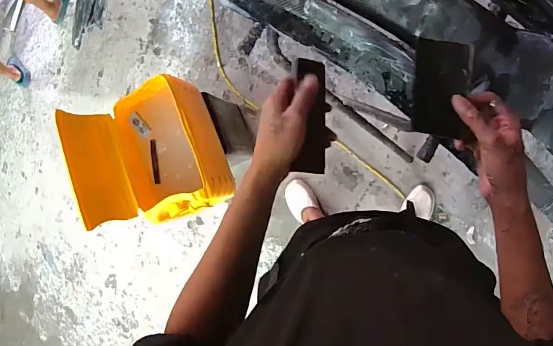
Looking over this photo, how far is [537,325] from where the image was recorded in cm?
35.6

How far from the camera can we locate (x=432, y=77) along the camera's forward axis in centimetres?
42.8

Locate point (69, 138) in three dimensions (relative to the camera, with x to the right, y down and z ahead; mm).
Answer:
(-573, -93, 1005)

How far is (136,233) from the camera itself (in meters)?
1.768

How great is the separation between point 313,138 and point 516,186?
0.831 feet

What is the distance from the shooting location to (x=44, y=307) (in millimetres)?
2064

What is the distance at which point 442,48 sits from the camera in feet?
1.380

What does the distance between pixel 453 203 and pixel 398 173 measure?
23.4 cm

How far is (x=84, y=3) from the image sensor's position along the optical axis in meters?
0.990

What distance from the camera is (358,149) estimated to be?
57.87 inches

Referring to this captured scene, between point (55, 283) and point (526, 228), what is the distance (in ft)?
7.651

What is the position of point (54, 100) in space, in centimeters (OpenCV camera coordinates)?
(-124.1, -40.3, 196.6)

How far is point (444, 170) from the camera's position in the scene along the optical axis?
1348 mm

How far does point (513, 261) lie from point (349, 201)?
1.083m

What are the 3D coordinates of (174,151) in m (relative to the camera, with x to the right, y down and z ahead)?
(-0.317, -0.065, 1.223)

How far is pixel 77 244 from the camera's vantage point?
1.926m
